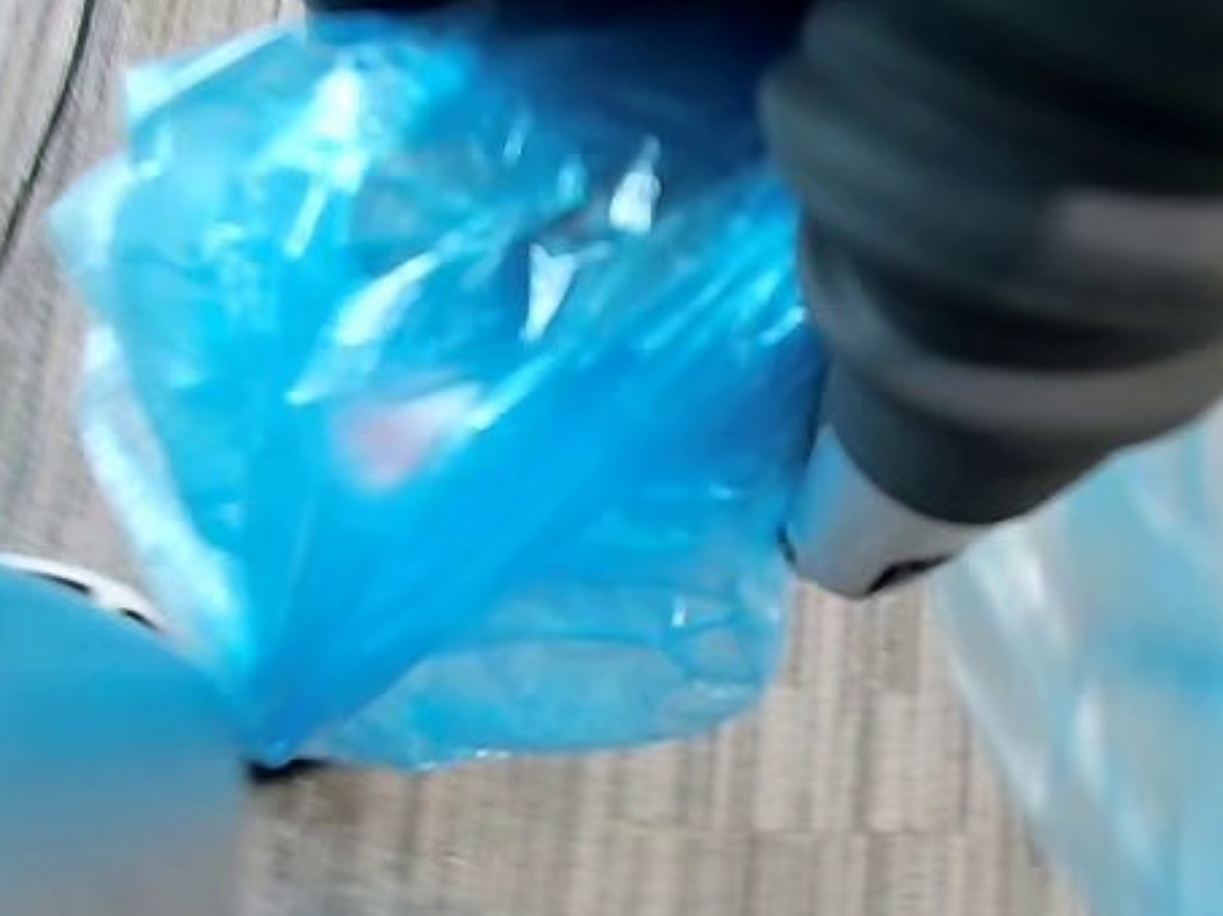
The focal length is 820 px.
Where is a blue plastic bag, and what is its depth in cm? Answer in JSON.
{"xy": [360, 466], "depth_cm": 10.8}
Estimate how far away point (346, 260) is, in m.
0.106
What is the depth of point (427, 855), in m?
0.526
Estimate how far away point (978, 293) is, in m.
0.069
